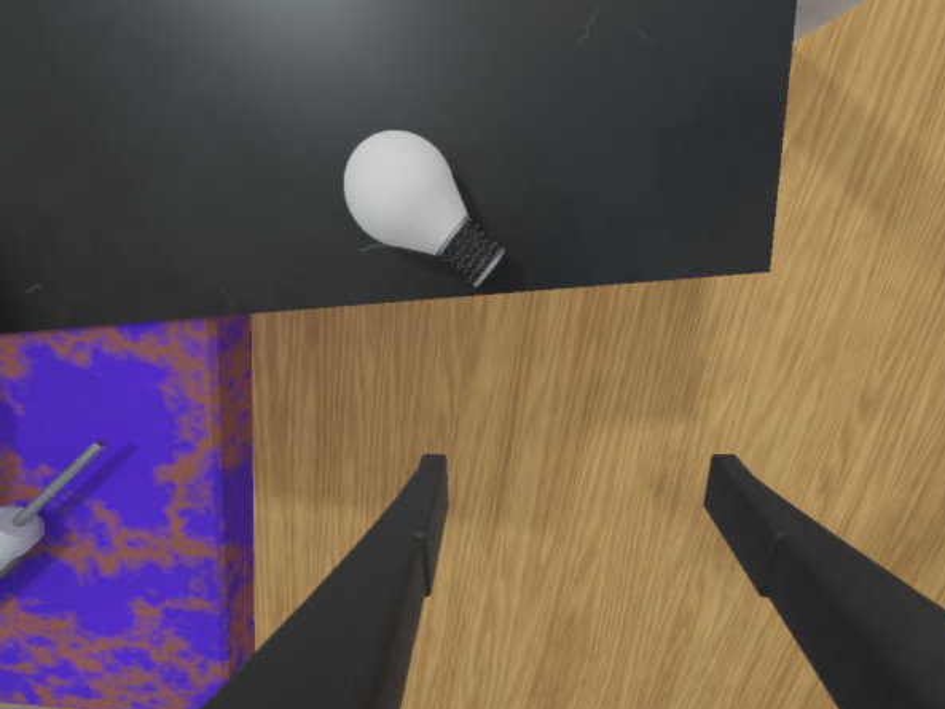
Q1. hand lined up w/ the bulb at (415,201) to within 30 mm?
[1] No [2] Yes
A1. [1] No

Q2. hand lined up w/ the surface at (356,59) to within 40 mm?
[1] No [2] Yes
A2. [1] No

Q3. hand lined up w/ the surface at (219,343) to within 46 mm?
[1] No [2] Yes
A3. [1] No

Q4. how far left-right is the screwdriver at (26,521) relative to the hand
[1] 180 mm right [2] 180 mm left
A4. [2] 180 mm left

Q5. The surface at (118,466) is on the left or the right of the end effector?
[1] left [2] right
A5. [1] left

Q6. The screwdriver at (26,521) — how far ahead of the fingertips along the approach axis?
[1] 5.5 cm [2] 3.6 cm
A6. [1] 5.5 cm

